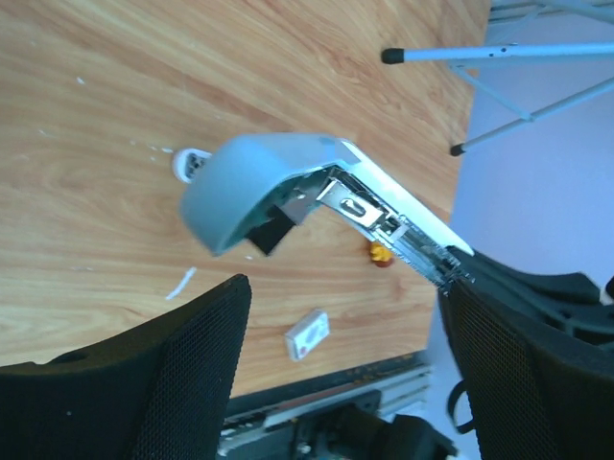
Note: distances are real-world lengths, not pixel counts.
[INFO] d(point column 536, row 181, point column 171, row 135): 652 mm
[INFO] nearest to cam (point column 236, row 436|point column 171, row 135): Point column 171, row 135
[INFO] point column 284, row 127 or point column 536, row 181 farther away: Point column 536, row 181
